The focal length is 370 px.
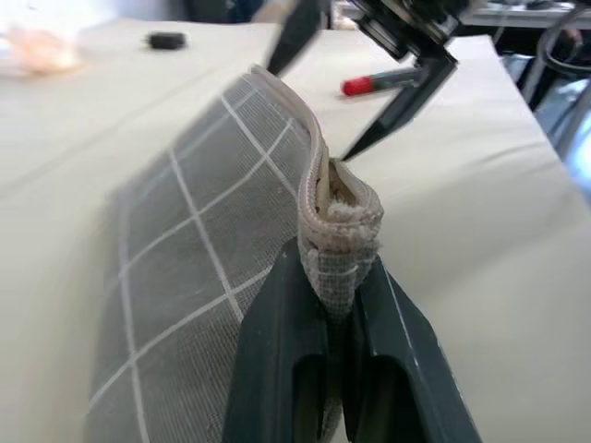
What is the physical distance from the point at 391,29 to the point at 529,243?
164 millimetres

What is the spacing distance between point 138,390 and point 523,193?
0.298 meters

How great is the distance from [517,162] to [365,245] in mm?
327

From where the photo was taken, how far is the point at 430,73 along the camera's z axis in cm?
21.1

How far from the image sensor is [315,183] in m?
0.083

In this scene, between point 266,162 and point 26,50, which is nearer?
point 266,162

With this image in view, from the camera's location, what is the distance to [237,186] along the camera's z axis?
143 millimetres

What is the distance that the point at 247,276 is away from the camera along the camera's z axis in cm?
11.5

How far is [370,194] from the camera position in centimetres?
7.4

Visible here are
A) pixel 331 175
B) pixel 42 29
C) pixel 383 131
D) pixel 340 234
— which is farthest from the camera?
pixel 42 29

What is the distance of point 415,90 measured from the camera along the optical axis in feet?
0.690

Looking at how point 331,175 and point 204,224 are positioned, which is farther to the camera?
point 204,224

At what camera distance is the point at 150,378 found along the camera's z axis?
0.119m

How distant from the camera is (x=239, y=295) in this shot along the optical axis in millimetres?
113

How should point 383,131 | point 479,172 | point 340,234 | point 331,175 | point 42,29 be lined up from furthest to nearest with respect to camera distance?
point 42,29
point 479,172
point 383,131
point 331,175
point 340,234

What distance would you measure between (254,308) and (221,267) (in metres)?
0.066

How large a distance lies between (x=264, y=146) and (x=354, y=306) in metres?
0.092

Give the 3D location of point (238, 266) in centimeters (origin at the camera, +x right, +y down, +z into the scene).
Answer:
(-1.8, 1.4, 12.1)

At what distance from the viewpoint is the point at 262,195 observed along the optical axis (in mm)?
129

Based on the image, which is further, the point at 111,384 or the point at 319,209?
the point at 111,384

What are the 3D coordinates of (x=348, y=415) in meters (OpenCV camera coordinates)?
(0.010, 0.036, 0.068)

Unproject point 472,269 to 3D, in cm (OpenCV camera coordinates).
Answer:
(10.8, 2.8, 21.9)
